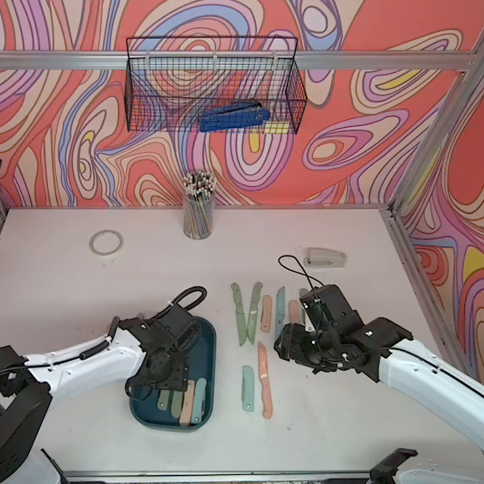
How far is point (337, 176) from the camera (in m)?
1.189
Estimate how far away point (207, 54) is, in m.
0.903
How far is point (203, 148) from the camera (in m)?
1.121
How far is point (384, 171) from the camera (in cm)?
118.7
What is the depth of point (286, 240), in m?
1.158
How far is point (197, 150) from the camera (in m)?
1.119
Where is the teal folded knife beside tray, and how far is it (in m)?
(247, 372), 0.910 m
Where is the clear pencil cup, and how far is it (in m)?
(198, 208), 1.066 m
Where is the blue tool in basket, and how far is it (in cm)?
(228, 118), 83.9 cm
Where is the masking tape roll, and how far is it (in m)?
(105, 242), 1.144 m
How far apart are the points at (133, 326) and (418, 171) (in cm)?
96.6
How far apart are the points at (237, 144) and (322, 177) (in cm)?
27.7
